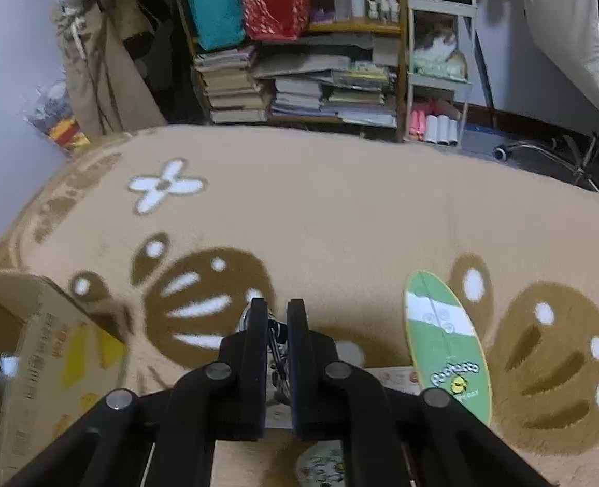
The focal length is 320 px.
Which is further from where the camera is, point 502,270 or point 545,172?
point 545,172

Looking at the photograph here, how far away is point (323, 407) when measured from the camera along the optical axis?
70mm

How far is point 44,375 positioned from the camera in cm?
13.0

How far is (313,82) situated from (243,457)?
99.0 centimetres

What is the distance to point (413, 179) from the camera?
32.3 centimetres

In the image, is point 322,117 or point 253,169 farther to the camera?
point 322,117

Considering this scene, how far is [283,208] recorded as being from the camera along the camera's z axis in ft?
1.019

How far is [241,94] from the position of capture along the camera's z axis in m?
0.968

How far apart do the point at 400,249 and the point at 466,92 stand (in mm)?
773

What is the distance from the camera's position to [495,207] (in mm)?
288

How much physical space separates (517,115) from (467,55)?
37.7 centimetres

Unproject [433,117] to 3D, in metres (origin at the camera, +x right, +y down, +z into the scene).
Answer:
(0.445, -0.399, 0.919)

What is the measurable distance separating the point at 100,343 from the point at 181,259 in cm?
10.9

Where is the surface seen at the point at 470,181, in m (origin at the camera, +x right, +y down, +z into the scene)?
(0.192, -0.066, 0.316)

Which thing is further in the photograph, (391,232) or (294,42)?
(294,42)

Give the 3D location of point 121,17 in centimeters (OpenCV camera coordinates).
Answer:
(-55.8, -72.2, 71.4)

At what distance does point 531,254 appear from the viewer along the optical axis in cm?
24.7

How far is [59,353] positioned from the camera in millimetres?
148

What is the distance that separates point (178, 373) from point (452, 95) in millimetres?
1160

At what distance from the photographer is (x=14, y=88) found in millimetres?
697

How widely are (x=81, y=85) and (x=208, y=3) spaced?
1.672ft

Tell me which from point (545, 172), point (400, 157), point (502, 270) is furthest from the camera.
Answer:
point (545, 172)

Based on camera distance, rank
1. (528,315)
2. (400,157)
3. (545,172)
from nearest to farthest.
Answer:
(528,315) < (400,157) < (545,172)
